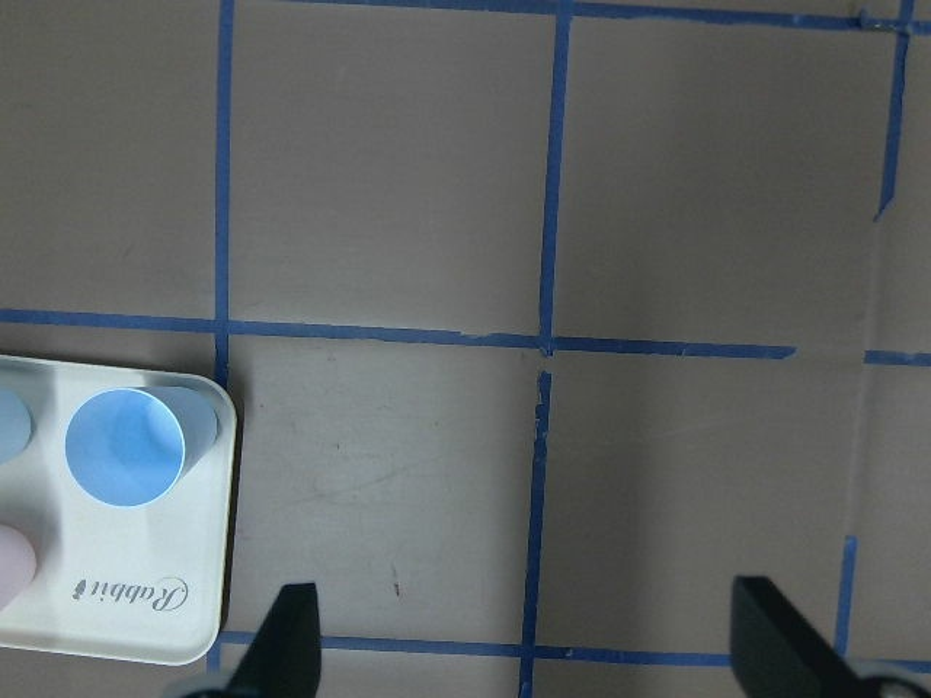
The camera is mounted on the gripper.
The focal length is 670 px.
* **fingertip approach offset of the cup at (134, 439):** 12.5 inches.
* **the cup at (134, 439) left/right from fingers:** 10.0 inches to the left.
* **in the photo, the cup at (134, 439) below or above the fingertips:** Above.
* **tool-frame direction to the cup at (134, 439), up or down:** Down.
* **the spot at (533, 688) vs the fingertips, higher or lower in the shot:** Lower.
